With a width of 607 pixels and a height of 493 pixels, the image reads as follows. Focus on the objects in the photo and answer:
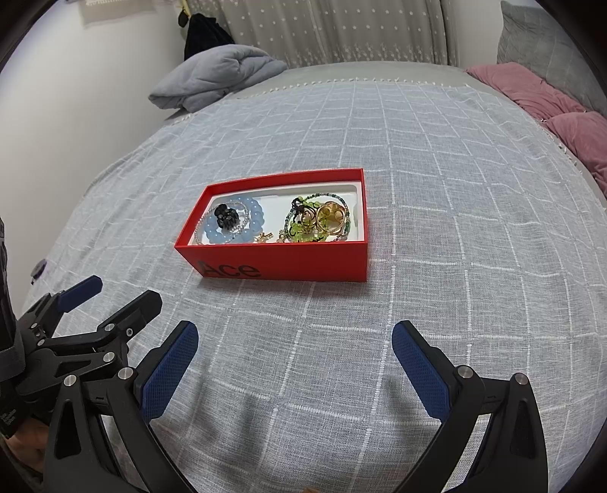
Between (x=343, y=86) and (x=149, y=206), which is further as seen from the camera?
(x=343, y=86)

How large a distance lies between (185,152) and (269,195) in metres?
0.41

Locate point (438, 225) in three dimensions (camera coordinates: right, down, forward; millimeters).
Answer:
(156, -33, 220)

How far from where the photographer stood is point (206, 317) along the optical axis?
220 mm

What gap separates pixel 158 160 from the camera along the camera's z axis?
0.54m

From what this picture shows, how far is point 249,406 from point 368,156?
13.87 inches

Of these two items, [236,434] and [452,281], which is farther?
[452,281]

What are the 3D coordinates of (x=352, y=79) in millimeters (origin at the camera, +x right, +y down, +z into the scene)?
(203, -645, 655)

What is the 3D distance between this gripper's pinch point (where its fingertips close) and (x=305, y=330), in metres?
0.07

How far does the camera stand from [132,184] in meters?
0.50

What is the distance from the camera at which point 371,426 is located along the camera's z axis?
0.430ft

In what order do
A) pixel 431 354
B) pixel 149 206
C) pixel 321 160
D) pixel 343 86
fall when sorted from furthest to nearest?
pixel 343 86 → pixel 149 206 → pixel 321 160 → pixel 431 354

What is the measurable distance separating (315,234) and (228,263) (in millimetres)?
89

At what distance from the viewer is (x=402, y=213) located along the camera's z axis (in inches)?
9.52

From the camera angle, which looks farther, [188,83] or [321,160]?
[188,83]

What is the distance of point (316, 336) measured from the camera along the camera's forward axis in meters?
0.19

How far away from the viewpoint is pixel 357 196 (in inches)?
8.46

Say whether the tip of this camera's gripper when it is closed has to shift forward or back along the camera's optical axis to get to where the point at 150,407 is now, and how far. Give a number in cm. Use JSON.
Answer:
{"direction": "back", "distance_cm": 7.6}

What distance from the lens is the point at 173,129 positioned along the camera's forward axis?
721 mm

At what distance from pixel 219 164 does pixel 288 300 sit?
12.82 inches

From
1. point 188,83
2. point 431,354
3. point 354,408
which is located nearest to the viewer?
point 431,354

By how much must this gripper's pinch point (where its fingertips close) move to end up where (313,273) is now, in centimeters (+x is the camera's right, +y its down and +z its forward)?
(1.4, -2.0, 8.1)

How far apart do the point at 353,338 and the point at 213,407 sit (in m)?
0.14

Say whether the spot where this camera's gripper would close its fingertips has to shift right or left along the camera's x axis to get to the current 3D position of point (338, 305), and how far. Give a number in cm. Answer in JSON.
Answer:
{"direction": "right", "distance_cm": 3.5}

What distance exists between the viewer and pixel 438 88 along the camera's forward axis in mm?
501

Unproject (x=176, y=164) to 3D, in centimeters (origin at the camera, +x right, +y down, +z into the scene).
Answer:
(-28.9, -21.9, 47.7)

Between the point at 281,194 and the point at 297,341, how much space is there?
6.05 inches
